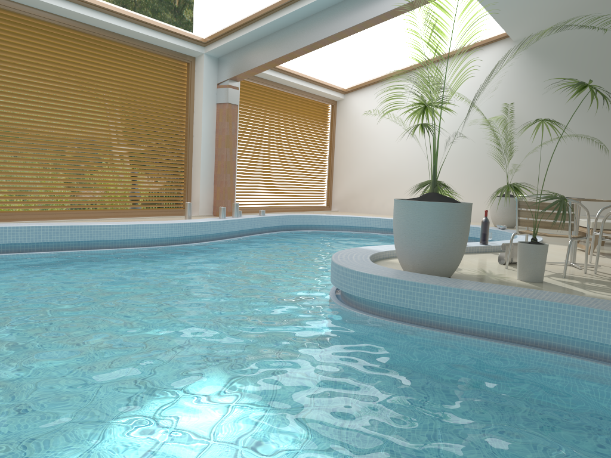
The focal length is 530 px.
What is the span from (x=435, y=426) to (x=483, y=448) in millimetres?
223

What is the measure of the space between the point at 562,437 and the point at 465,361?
939mm

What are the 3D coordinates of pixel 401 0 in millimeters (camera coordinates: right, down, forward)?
(1475, -3494, 8101)

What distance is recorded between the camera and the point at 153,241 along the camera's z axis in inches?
295

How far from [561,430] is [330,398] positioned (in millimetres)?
1008

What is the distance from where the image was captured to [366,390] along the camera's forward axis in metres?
2.61

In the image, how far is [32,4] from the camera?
7327 mm

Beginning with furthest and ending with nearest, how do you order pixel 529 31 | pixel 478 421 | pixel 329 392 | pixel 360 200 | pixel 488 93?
pixel 360 200 → pixel 488 93 → pixel 529 31 → pixel 329 392 → pixel 478 421

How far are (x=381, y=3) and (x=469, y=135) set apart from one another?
5.21 meters

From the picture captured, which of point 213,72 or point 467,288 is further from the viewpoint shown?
point 213,72

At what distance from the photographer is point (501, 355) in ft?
10.7

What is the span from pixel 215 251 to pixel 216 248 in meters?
0.32

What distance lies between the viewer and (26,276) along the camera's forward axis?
4984 millimetres

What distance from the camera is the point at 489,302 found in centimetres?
354

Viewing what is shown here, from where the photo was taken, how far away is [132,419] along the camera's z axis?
7.16 ft

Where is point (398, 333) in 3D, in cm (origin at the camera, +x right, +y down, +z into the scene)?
(64, 72, 365)

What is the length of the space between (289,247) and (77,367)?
5473mm

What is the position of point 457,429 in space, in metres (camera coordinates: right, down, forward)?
(0.65, 0.85, 2.24)

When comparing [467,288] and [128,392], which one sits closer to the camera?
[128,392]

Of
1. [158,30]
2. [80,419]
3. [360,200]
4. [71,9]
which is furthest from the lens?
[360,200]

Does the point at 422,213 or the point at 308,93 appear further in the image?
the point at 308,93

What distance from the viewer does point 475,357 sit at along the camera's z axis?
3.21 m

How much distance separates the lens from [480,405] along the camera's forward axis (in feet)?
8.20
